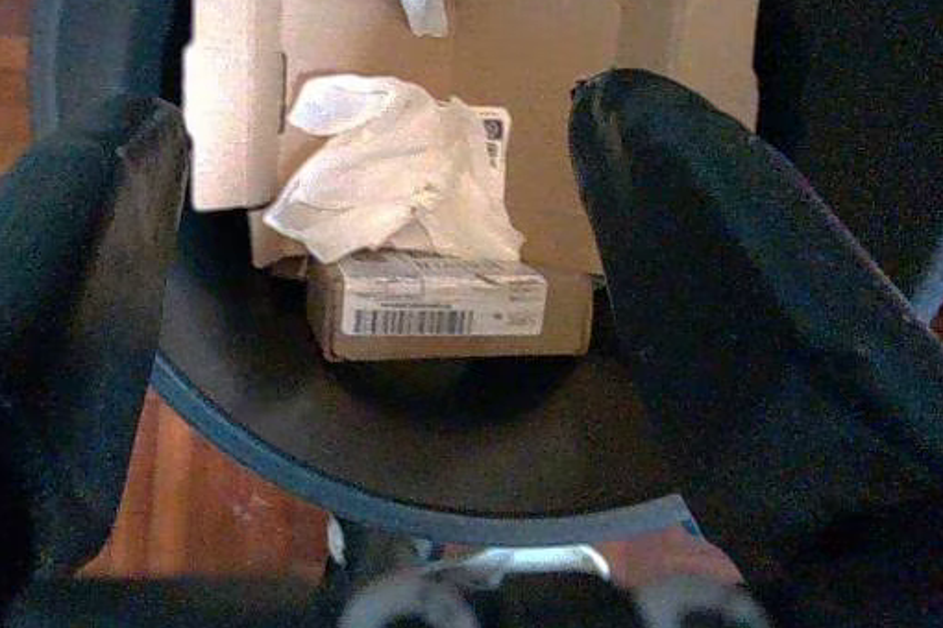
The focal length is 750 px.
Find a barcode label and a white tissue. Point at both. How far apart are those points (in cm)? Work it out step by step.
Barcode label: pixel (372, 322), depth ≈ 34.3 cm
White tissue: pixel (405, 178), depth ≈ 36.2 cm
Gap across the image ≈ 6.9 cm
Depth gap = 36.2 − 34.3 = 1.9 cm
Total distance = √(gap across the image² + depth gap²) = √(6.9² + 1.9²) = 7.2 cm
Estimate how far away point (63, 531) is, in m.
0.064
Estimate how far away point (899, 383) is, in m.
0.054
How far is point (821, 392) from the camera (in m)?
0.057
